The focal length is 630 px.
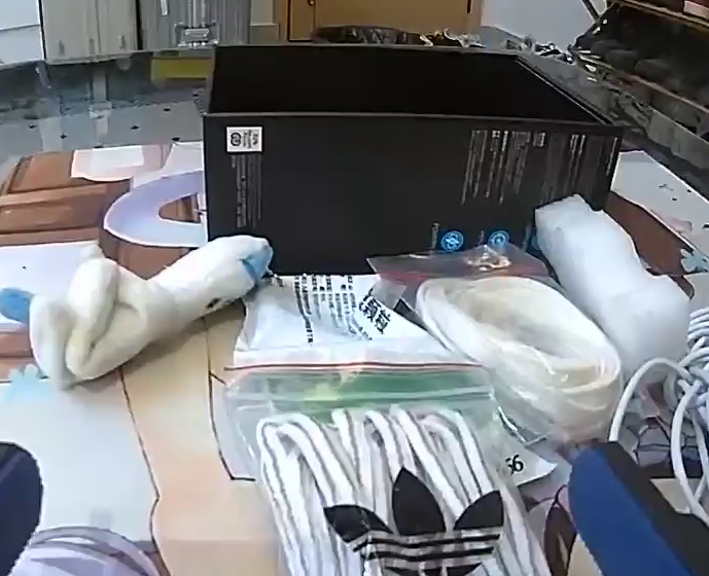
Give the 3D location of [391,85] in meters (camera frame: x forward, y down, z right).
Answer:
(0.326, -0.107, 0.021)

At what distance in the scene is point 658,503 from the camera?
8.9cm

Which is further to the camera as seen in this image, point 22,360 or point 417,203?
point 417,203

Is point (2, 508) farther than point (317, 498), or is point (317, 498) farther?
point (317, 498)

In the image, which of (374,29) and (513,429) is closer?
(513,429)

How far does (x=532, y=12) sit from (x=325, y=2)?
843 mm

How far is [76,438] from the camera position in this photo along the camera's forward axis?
7.19 inches

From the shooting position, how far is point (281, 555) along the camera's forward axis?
0.518ft

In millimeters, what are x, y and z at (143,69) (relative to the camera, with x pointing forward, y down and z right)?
(551, -207, -198)

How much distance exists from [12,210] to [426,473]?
0.863 ft

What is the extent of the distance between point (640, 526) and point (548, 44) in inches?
98.04

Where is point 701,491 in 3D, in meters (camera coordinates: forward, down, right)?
(0.173, 0.065, 0.111)

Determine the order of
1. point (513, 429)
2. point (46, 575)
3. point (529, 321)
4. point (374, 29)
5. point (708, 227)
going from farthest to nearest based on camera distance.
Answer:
point (374, 29), point (708, 227), point (529, 321), point (513, 429), point (46, 575)

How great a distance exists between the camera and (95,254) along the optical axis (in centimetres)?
27.1

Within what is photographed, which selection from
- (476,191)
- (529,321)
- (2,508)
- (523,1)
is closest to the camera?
(2,508)

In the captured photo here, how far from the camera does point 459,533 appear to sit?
0.445 feet

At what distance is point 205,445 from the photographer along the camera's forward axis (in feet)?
0.617

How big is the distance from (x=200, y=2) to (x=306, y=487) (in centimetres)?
187.5

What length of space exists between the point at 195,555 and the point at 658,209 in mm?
331

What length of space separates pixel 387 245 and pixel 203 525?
5.14 inches

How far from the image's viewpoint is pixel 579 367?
0.637 ft

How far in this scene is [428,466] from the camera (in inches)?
5.97

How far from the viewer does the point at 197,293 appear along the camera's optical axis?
214mm
